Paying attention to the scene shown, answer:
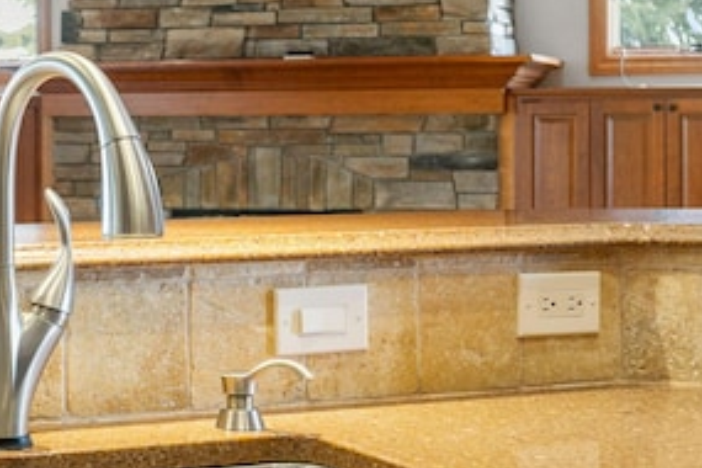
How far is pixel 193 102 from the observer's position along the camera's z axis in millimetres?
7318

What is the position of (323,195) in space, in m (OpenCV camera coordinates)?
(-0.11, -0.16, 7.30)

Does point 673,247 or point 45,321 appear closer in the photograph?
point 45,321

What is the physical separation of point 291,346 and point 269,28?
17.0 feet

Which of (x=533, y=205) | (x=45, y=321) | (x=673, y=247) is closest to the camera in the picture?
(x=45, y=321)

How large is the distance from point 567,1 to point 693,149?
991 millimetres

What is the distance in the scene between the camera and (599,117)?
7.06 metres

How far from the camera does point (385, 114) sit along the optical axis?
282 inches

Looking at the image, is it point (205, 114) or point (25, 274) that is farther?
point (205, 114)

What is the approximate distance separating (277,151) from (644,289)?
498 cm

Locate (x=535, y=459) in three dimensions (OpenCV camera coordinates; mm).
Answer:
(195, 240, 1886)

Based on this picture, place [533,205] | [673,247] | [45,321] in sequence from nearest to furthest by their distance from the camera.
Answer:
1. [45,321]
2. [673,247]
3. [533,205]

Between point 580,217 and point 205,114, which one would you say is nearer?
point 580,217

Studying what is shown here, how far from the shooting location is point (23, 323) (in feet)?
6.24

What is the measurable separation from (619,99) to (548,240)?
4837mm

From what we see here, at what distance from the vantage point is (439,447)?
6.43 feet

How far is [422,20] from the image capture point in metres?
7.10

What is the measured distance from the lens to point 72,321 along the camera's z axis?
2073 millimetres

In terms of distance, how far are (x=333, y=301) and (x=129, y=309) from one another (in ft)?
0.90

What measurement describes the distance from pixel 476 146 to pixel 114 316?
5098mm

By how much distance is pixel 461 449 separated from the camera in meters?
1.94

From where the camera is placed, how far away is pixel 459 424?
2.10m

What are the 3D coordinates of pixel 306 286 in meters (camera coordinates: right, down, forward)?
(-0.06, 0.07, 2.20)
